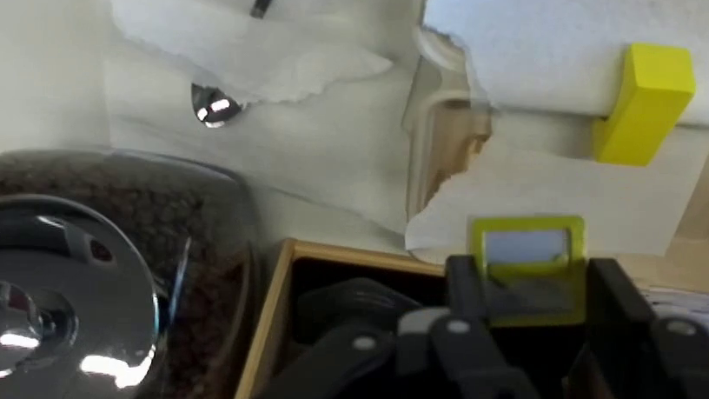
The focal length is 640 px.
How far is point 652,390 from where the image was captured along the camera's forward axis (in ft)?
0.378

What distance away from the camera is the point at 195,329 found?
0.362 metres

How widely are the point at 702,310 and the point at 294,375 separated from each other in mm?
423

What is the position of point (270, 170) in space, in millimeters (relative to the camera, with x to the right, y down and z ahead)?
(-54, -19, 429)

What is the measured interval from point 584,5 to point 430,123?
97 millimetres

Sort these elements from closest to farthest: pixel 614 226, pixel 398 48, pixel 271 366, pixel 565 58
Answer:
pixel 565 58
pixel 398 48
pixel 614 226
pixel 271 366

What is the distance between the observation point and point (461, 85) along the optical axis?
326 mm

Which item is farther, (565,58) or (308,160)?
(308,160)

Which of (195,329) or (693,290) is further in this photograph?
(693,290)

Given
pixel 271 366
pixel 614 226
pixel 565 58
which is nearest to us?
pixel 565 58

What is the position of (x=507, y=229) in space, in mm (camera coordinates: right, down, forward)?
(42, 8, 171)

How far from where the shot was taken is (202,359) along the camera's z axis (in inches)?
14.61

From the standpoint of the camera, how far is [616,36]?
311mm

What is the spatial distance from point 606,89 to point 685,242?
16.0cm

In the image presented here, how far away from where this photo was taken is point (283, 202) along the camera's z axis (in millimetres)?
450

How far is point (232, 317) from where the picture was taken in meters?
0.393

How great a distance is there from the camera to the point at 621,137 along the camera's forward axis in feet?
1.048

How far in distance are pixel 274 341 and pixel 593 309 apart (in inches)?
12.23

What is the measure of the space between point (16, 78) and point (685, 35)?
1.252 ft

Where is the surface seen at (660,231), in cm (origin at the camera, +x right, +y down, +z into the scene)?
(20.0, 2.1, 40.0)

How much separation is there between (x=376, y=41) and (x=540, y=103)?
0.096 m

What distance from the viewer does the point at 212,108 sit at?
38.4 cm
